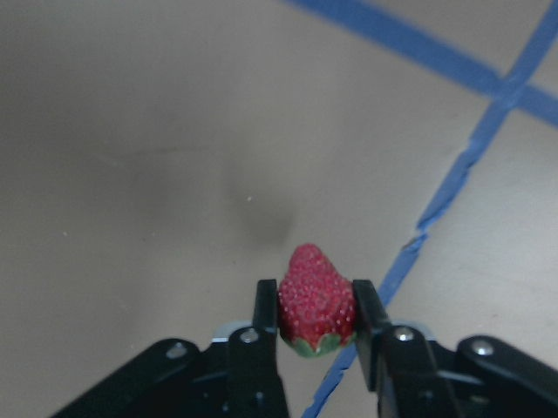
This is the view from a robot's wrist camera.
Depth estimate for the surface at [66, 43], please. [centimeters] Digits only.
12.4

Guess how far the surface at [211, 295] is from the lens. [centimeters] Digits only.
17.5

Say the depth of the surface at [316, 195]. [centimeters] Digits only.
16.0

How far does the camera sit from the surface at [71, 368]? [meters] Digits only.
0.182

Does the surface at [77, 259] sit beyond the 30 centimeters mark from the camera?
No

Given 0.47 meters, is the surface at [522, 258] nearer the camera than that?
Yes

